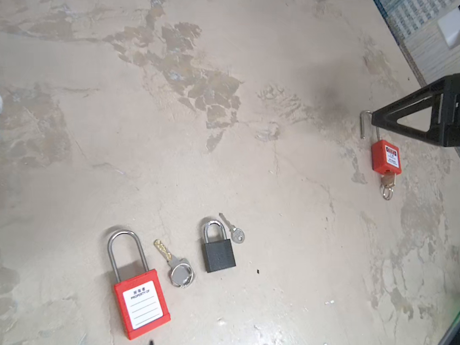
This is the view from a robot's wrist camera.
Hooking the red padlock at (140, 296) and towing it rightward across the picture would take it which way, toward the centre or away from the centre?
Toward the centre.
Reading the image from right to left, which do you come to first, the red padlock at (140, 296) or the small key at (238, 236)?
The small key.
